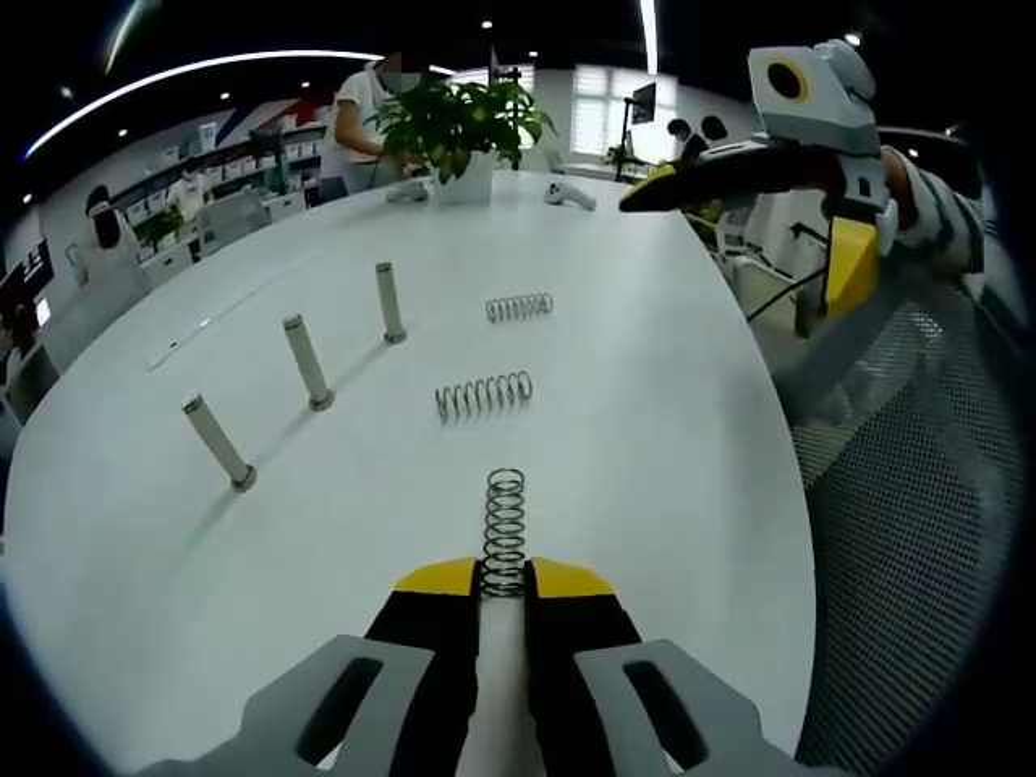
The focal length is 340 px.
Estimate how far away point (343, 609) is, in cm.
10.2
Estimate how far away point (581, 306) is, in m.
0.28
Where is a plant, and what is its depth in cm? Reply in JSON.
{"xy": [441, 122], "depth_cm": 50.8}
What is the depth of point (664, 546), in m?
0.13
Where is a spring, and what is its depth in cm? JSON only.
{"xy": [502, 581], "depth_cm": 11.5}
